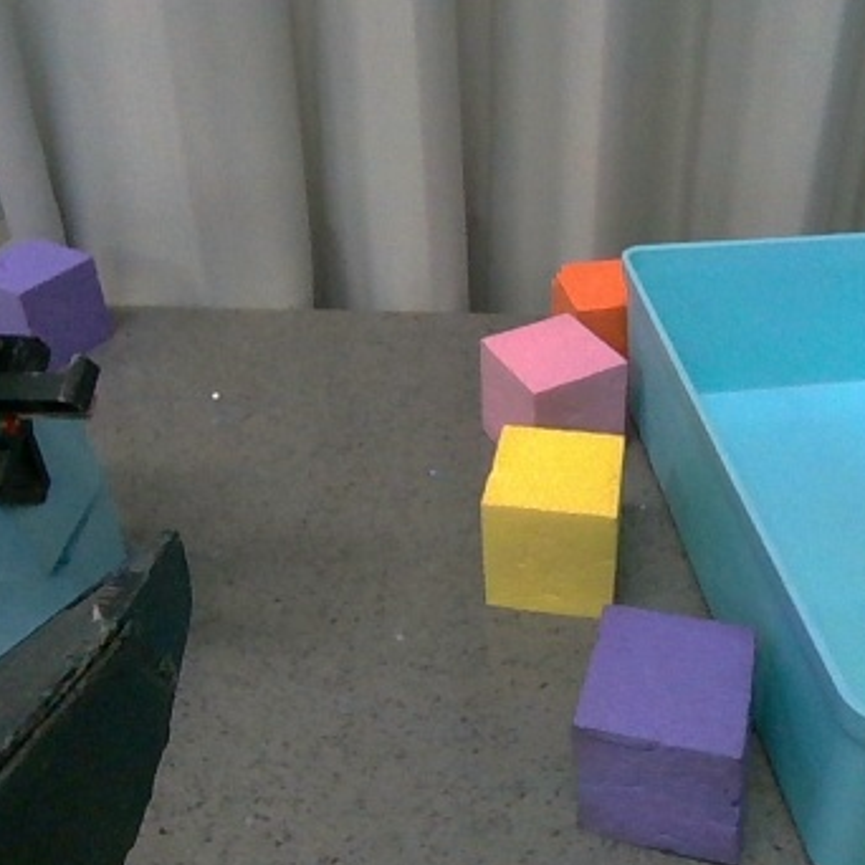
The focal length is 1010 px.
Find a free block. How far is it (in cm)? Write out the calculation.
Pixel: (663, 706)
Endpoints: (654, 847), (668, 614)
Size in the image = √((668 − 654)² + (847 − 614)²) = 233 px
True size ≈ 8.2 cm
Distance from the camera = focal length × true size / size in the image = 1010 × 8.2 / 233 = 35.5 cm
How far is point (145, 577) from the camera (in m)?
0.089
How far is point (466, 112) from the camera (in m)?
0.678
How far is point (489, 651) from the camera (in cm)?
44.9
